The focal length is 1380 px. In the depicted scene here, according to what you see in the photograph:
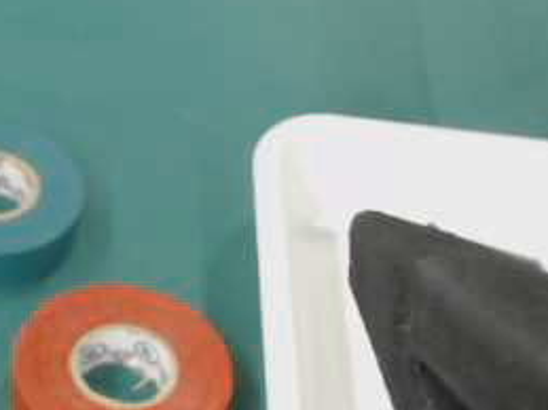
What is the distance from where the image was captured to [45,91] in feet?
1.842

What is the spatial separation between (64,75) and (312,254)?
13.5 cm

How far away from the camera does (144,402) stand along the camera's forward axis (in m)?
0.435

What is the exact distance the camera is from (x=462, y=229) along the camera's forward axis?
1.793 feet

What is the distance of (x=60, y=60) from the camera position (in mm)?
579

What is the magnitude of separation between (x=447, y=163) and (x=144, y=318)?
0.140 metres

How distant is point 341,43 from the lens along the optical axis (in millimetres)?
632

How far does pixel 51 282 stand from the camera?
48.5cm

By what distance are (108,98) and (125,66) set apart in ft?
0.079

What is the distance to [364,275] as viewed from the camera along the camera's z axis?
154 millimetres

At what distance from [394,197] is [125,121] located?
4.48 inches

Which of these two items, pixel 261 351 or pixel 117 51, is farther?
pixel 117 51

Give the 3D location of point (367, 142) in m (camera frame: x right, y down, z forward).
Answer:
(0.035, -0.024, 0.521)

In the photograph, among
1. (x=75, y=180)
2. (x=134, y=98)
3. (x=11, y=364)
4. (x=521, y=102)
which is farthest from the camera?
(x=521, y=102)

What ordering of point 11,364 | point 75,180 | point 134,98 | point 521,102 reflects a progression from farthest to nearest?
1. point 521,102
2. point 134,98
3. point 75,180
4. point 11,364

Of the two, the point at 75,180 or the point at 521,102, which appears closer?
the point at 75,180

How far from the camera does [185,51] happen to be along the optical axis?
0.603 meters

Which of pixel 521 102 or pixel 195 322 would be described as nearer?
pixel 195 322

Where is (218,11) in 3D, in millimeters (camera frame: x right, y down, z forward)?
(-25, -89, 630)

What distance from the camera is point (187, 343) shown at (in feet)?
1.498

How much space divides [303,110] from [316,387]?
0.509 ft

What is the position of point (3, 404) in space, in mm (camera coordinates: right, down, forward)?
(-88, 65, 442)

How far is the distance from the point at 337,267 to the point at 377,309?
37.2cm
